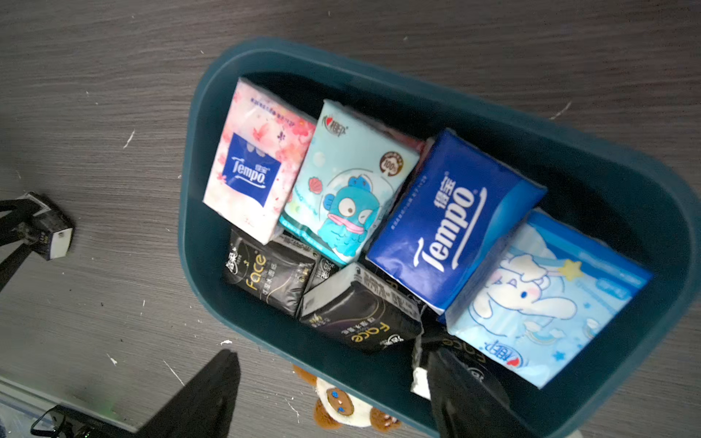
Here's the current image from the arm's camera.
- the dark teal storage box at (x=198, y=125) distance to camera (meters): 0.135
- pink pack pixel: (x=258, y=159)
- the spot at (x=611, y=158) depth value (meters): 0.095
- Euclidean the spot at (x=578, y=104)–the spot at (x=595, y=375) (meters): 0.134
